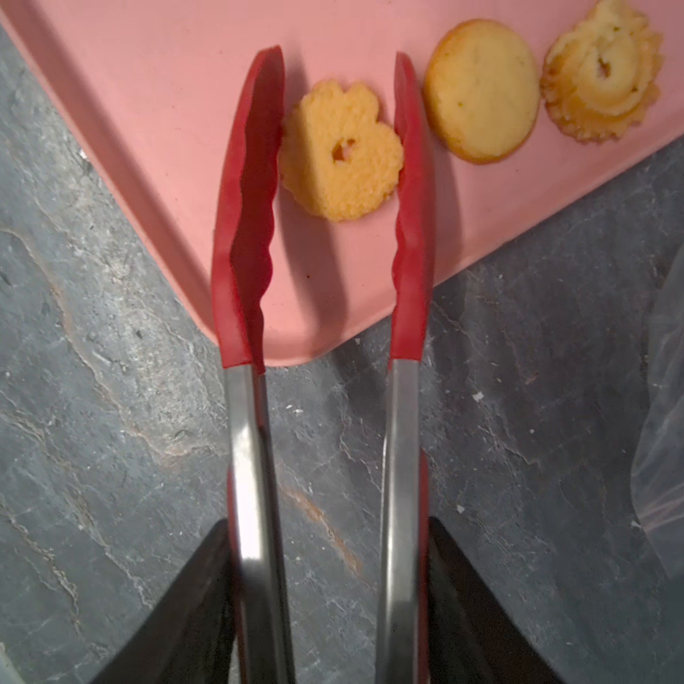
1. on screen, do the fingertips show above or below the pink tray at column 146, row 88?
below
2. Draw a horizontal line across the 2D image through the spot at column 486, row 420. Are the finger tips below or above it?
below
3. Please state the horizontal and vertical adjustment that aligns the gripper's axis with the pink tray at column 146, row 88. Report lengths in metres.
0.061 m left, then 0.098 m up
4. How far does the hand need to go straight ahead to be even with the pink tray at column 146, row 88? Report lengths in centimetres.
about 8.2 cm
